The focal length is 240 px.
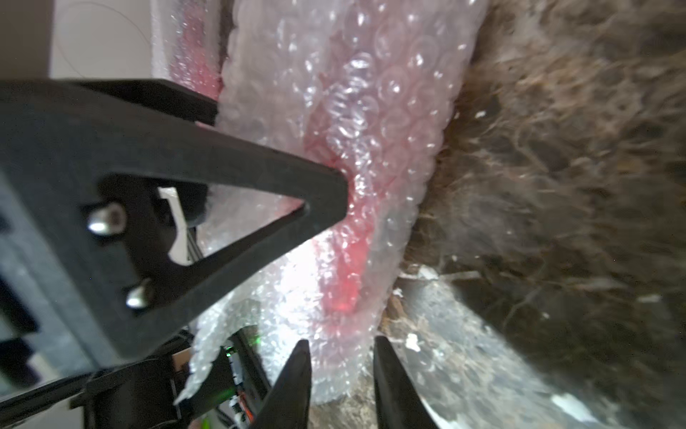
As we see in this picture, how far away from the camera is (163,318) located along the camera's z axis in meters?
0.067

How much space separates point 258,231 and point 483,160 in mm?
91

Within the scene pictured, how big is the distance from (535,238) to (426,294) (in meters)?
0.053

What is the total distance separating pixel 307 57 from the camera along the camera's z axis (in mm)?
71

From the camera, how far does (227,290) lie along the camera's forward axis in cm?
7.7

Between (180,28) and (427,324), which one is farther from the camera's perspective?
(180,28)

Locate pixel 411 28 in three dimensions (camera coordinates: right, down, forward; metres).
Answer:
(0.020, -0.051, 0.071)

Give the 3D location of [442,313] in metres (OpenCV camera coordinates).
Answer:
(0.049, 0.045, 0.116)

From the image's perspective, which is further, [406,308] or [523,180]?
[406,308]

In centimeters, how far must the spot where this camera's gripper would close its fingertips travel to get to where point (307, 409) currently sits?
2.2

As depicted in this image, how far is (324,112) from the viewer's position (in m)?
0.077

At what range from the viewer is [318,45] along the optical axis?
0.069m

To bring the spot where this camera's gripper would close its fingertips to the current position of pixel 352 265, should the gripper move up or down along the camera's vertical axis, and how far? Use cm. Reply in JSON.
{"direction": "up", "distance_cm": 3.0}

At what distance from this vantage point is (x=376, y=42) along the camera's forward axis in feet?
0.228

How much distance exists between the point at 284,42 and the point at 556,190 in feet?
0.328

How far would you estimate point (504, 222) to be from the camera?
94mm

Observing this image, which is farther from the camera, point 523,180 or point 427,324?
point 427,324

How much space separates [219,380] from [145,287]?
32.0 centimetres

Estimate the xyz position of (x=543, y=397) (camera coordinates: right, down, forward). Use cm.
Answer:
(7.6, 6.5, 9.1)

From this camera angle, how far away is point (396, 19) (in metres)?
0.069

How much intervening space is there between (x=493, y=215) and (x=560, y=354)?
50mm

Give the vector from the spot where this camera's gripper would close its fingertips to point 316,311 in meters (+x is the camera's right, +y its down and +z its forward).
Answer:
(-0.012, -0.009, 0.014)

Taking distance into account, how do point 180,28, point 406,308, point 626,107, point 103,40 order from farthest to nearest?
point 103,40, point 180,28, point 406,308, point 626,107

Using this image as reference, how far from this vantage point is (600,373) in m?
0.079

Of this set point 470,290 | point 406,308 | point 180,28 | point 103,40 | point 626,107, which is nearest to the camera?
point 626,107

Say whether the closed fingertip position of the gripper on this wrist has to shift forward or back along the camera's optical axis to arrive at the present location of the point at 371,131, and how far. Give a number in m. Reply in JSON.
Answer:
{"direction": "back", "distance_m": 0.017}

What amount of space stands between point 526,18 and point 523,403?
135 millimetres
